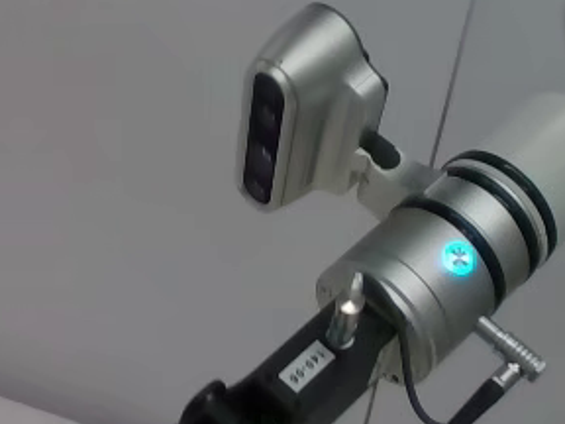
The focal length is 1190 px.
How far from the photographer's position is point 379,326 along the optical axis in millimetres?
463

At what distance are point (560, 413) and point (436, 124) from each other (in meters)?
0.215

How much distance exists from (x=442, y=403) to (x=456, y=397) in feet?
0.040

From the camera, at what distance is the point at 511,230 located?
0.487 m

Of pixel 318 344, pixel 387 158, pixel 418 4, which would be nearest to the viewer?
pixel 318 344

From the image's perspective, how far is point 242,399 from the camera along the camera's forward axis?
44.4 cm

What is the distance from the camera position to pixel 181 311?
2.903 feet

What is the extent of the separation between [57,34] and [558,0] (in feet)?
1.199

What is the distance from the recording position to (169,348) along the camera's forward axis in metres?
0.888

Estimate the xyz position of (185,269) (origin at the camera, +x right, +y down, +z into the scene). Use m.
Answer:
(-0.072, 0.043, 0.883)

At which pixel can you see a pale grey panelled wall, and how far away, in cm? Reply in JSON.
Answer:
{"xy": [150, 42], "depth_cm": 88.7}

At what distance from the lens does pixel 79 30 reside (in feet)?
2.961

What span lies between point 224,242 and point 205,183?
1.80 inches

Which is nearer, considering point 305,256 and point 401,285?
point 401,285

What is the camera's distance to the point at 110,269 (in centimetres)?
90.1

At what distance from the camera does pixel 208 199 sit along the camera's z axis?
87.7cm

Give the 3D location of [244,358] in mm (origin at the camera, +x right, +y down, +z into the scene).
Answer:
(-28, 107, 871)

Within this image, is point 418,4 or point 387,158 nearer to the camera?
point 387,158
